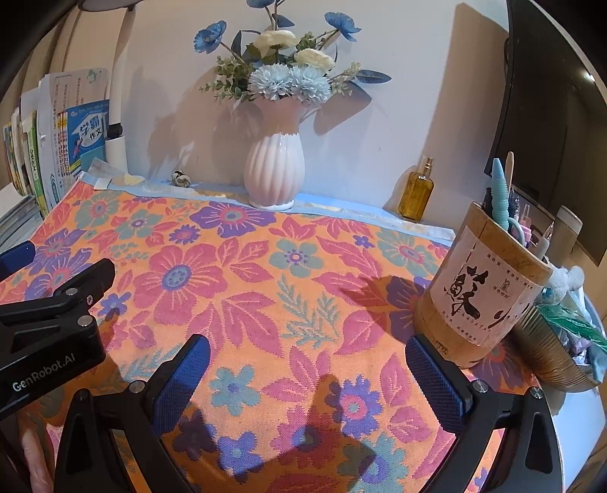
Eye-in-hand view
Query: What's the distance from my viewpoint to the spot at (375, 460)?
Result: roughly 10.4cm
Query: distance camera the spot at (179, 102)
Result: roughly 31.9cm
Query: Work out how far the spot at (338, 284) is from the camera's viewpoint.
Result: roughly 23.2cm
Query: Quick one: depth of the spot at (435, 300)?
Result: roughly 17.6cm
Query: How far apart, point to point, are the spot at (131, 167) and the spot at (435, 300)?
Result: roughly 61.4cm
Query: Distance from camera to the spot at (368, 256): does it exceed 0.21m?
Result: yes
